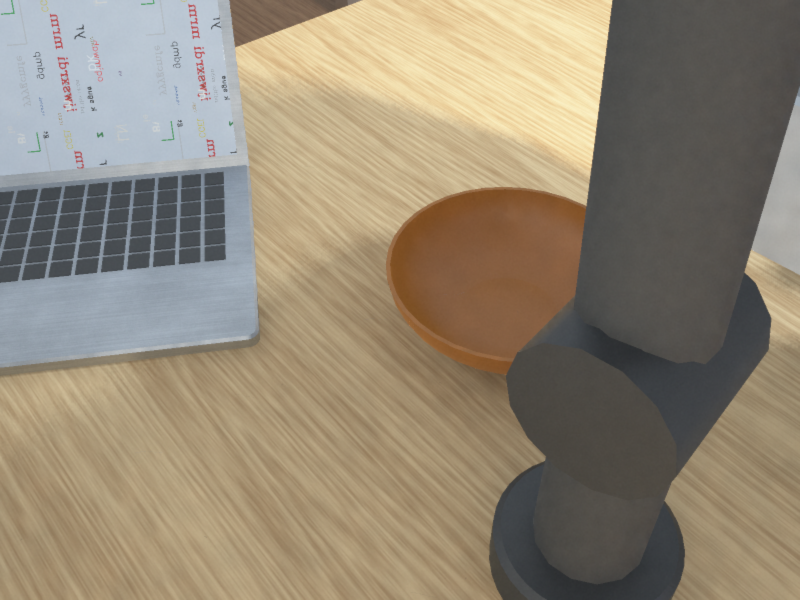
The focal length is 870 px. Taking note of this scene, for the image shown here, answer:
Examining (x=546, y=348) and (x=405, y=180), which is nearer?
(x=546, y=348)

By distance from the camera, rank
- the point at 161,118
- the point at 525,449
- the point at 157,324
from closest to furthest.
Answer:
the point at 525,449 < the point at 157,324 < the point at 161,118

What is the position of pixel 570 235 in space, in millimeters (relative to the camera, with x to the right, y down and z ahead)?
(129, -49, 655)

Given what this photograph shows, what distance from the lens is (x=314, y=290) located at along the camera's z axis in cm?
65.1

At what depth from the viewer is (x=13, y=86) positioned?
2.298ft

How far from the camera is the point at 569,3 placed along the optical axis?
98.2cm

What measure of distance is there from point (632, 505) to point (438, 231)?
30.7 cm

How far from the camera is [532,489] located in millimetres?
487

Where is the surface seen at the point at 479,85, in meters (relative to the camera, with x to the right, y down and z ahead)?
(0.079, -0.212, 0.857)

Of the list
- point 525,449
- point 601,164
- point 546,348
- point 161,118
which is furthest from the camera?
point 161,118

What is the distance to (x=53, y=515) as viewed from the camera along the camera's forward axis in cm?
51.5

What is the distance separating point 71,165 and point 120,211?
0.069 m

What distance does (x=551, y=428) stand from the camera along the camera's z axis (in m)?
0.365

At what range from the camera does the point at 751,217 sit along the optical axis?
29.1 centimetres

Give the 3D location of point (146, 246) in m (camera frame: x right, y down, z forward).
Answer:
(-0.195, -0.041, 0.667)

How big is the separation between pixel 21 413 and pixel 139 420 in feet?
0.258

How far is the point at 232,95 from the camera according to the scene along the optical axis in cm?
72.6

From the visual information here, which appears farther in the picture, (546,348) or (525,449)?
(525,449)

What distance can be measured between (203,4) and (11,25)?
5.95 inches

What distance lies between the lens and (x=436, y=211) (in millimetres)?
649

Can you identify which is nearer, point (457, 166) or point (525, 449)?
point (525, 449)

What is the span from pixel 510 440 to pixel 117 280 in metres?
0.311

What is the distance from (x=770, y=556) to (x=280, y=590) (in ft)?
0.916
